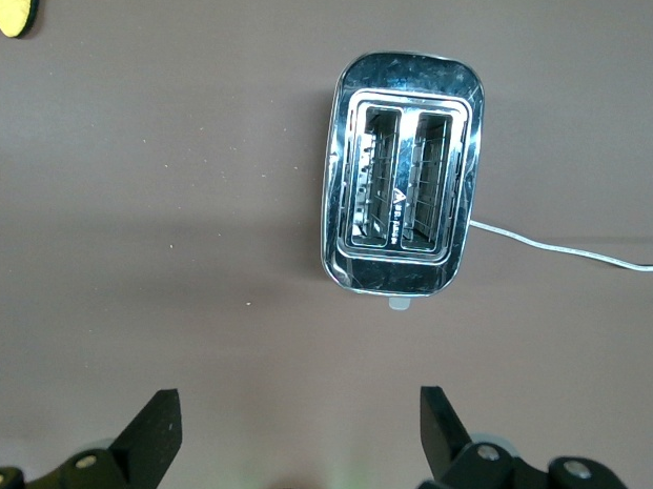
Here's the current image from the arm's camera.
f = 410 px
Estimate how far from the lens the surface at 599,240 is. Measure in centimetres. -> Roughly 60.7 cm.
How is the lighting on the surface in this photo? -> It is uneven, with soft shadows and some brighter patches on the surface.
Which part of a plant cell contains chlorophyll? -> The chloroplast
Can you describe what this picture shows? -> A shiny two-slot toaster with a pale cord sits on a plain grey-brown surface, seen from above, with black gripper fingers at the bottom and part of something yellow and black in the top left corner.
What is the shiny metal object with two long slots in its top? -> A toaster
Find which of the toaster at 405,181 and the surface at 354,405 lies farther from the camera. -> The surface at 354,405.
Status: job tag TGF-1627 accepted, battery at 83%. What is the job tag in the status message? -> The job tag is TGF-1627.
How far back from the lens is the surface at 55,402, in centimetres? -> Roughly 65.6 cm.
